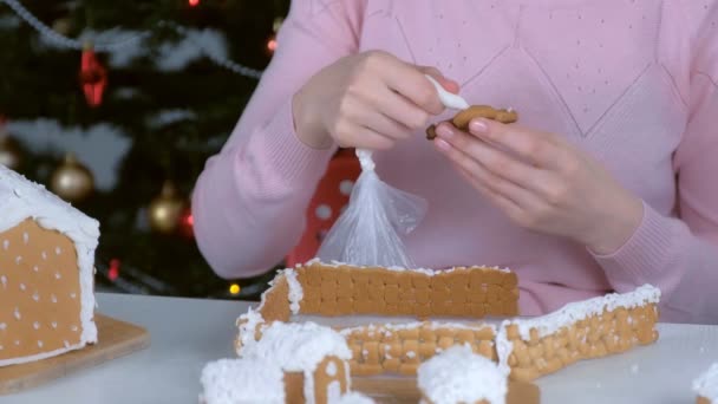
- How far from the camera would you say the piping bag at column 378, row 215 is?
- 1.110 meters
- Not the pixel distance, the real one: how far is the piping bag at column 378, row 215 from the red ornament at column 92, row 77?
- 1.098 meters
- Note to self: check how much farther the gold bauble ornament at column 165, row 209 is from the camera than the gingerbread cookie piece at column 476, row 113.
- 1.083 meters
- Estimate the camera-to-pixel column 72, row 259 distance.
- 1.001 meters
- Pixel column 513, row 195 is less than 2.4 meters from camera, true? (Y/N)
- Y
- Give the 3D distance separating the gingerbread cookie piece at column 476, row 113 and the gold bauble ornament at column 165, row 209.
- 1.141 meters
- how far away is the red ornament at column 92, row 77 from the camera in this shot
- 2.122 meters
